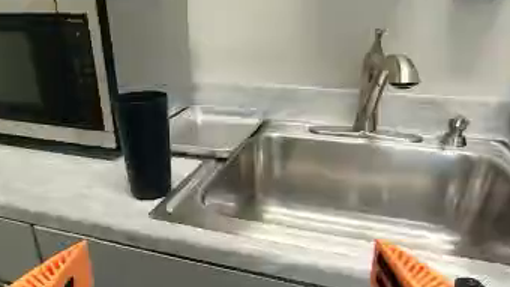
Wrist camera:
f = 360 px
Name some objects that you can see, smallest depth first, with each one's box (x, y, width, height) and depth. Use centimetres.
- black cup: [116, 90, 55, 110], 54.4 cm
- metal faucet: [352, 29, 68, 105], 74.1 cm
- metal tray: [170, 105, 92, 54], 93.6 cm

